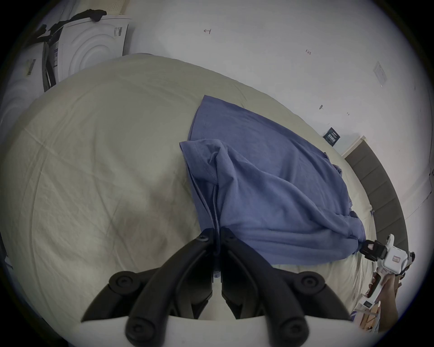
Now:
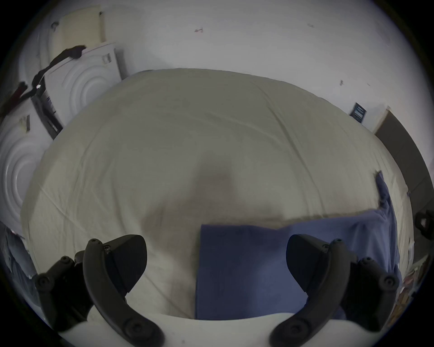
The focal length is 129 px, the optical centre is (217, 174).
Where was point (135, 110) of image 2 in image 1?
[131, 78]
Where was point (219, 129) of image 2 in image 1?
[188, 101]
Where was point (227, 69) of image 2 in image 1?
[216, 70]
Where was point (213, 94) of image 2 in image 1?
[193, 82]
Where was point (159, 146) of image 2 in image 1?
[142, 100]
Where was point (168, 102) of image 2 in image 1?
[158, 79]
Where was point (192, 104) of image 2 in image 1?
[175, 84]
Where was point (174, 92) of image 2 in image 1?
[165, 74]
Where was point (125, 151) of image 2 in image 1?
[117, 98]
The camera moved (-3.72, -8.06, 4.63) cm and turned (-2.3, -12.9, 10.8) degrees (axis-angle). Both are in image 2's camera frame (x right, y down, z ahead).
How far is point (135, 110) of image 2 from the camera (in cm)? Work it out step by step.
Match in image 1: (131, 78)
Lens distortion: too large to triangulate
Depth by eye: about 20.7 cm
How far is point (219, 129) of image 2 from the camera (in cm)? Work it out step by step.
Match in image 1: (188, 101)
Lens distortion: too large to triangulate
Depth by eye: about 18.6 cm
